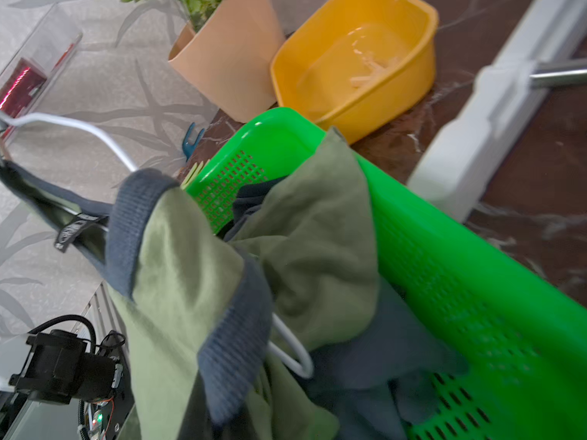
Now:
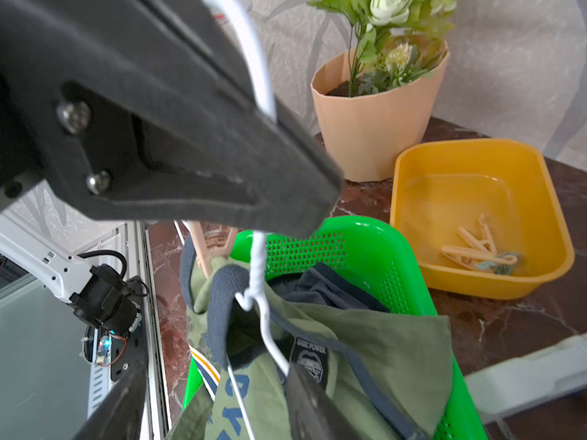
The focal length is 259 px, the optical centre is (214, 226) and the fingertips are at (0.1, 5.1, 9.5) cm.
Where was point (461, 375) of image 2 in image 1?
[374, 167]
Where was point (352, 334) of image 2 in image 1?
[277, 221]
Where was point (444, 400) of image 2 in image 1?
[367, 199]
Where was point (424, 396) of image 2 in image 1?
[349, 212]
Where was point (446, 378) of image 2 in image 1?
[360, 180]
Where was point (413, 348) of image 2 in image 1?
[323, 182]
